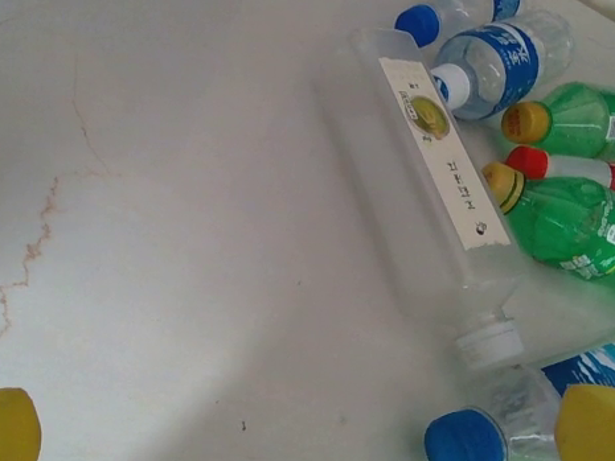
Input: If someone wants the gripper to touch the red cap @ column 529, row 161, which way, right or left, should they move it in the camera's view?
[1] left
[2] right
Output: 2
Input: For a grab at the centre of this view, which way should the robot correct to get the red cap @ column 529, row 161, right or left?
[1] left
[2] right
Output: 2
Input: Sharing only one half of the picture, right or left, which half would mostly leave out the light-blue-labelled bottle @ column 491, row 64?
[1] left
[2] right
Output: 1
